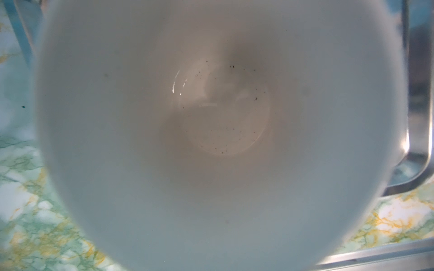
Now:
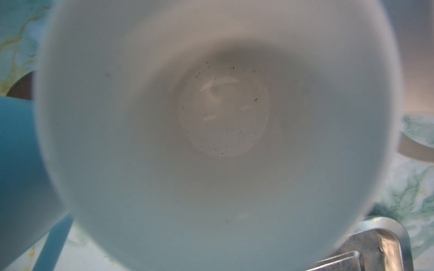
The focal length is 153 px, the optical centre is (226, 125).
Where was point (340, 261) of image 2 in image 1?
out of view
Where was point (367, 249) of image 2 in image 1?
out of view
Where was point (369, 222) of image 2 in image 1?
out of view
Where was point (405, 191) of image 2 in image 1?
out of view
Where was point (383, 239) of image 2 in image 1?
out of view
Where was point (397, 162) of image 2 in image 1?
out of view
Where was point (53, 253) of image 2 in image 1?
out of view
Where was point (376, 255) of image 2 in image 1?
out of view
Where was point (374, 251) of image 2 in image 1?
out of view
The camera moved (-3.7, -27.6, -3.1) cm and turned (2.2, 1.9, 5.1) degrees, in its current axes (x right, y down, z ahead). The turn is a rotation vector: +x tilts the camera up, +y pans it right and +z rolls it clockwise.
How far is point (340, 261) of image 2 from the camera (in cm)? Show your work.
Same point in image 1: out of view, so can't triangulate
Depth ~ 16.2 cm
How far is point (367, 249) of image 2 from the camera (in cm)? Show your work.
Same point in image 1: out of view, so can't triangulate
Depth ~ 16.1 cm
